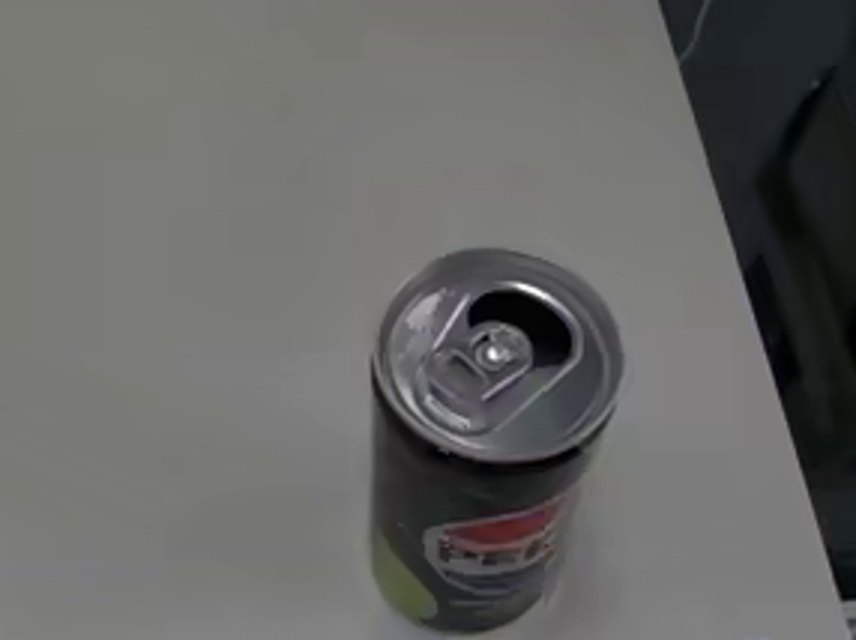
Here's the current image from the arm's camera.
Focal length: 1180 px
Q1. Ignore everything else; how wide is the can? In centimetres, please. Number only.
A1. 4.6

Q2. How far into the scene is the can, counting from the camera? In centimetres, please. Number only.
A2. 23.9

